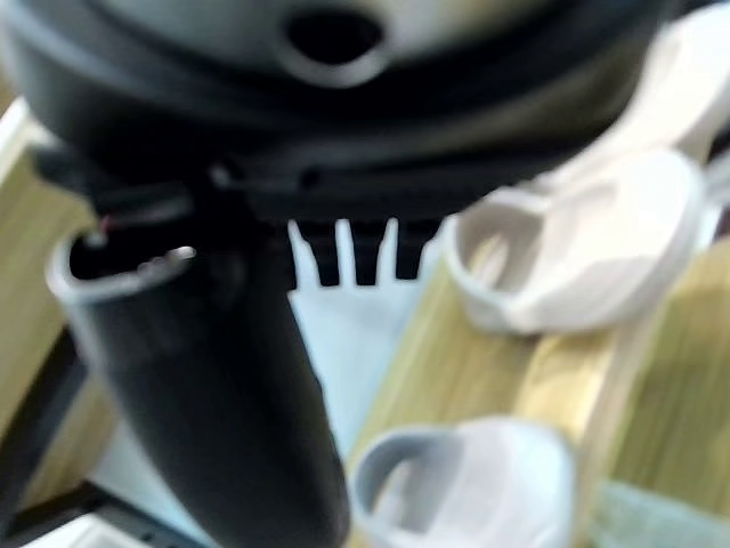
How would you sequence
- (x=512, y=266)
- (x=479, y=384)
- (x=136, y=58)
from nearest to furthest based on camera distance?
1. (x=136, y=58)
2. (x=512, y=266)
3. (x=479, y=384)

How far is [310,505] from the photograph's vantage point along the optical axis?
85 millimetres

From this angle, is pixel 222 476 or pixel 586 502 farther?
pixel 586 502

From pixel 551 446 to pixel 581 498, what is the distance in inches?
1.23

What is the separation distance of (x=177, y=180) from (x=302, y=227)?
0.154 ft

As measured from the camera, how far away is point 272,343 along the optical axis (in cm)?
6.8

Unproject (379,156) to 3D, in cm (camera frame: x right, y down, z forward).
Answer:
(0.2, -2.0, 5.5)

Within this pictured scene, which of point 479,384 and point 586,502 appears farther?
point 479,384

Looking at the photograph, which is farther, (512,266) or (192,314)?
(512,266)

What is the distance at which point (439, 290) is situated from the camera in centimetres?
38.5

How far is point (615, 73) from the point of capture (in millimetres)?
51

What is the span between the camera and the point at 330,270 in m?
0.122

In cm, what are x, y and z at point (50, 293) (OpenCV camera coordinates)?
(-23.6, 0.8, 25.7)

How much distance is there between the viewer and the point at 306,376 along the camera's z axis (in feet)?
0.260

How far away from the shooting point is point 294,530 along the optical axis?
0.085 m

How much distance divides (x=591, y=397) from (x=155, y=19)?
0.221 meters

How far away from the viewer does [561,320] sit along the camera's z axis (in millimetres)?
208

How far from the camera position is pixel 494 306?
0.250 m

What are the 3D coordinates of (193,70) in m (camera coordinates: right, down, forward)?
(-0.022, -0.027, 0.045)

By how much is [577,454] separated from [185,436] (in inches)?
7.31

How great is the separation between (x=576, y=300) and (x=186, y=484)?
0.204 meters

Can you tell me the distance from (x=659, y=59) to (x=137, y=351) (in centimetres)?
31.0

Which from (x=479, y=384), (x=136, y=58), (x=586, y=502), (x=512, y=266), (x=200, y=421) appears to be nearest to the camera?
(x=136, y=58)
